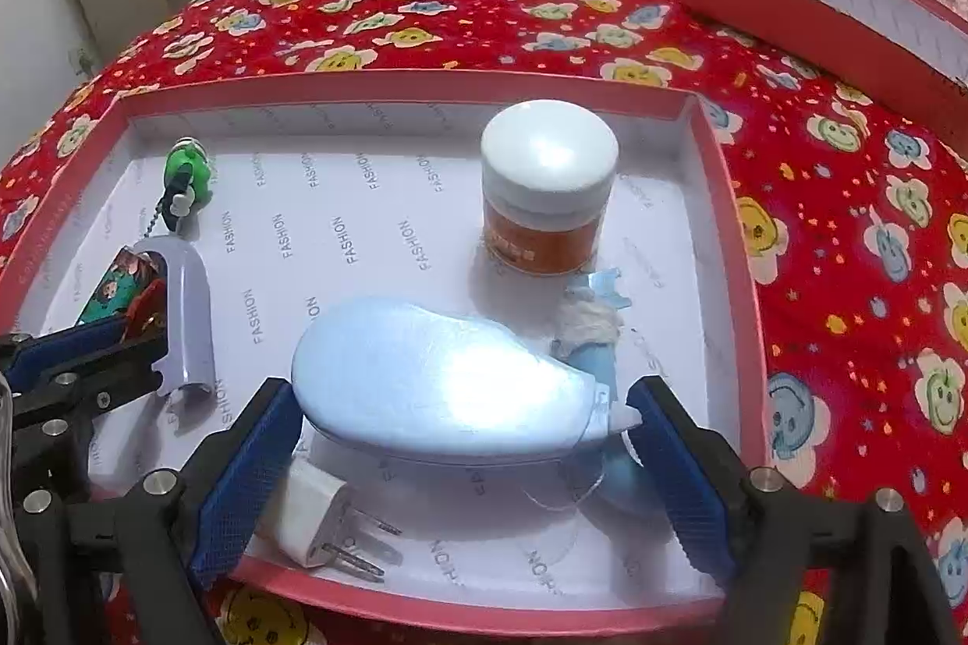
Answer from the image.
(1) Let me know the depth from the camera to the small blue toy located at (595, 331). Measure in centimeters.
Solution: 12.7 centimeters
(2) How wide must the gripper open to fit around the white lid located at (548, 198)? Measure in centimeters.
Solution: 3.9 centimeters
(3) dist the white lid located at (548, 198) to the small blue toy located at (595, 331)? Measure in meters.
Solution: 0.038 meters
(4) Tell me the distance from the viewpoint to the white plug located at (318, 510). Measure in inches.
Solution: 3.9 inches
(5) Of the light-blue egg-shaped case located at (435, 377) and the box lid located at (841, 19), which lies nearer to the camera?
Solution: the light-blue egg-shaped case
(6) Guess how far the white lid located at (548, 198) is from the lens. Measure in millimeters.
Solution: 128 millimeters
